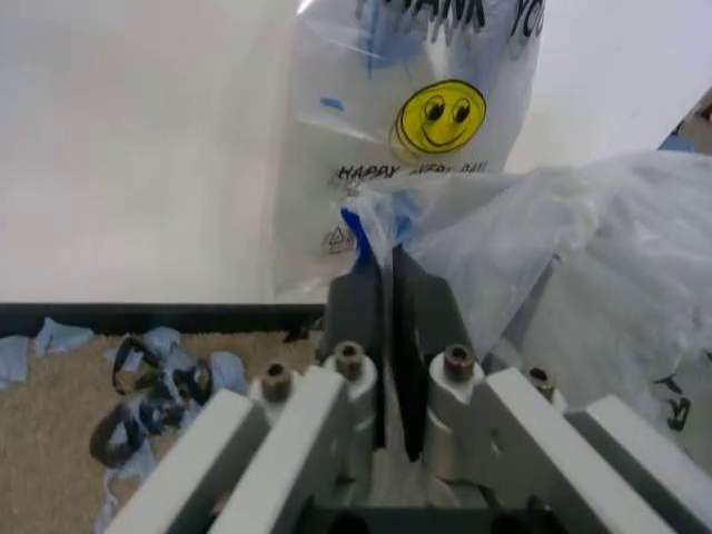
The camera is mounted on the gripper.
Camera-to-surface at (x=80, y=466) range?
16.8 inches
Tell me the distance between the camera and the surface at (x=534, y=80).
17.4 inches
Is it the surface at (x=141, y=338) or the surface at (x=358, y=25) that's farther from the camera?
the surface at (x=141, y=338)
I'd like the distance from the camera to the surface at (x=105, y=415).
18.0 inches
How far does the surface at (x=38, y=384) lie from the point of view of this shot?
17.4 inches
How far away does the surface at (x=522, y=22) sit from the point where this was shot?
14.0 inches
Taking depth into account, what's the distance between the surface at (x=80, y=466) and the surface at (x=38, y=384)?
3.8 inches
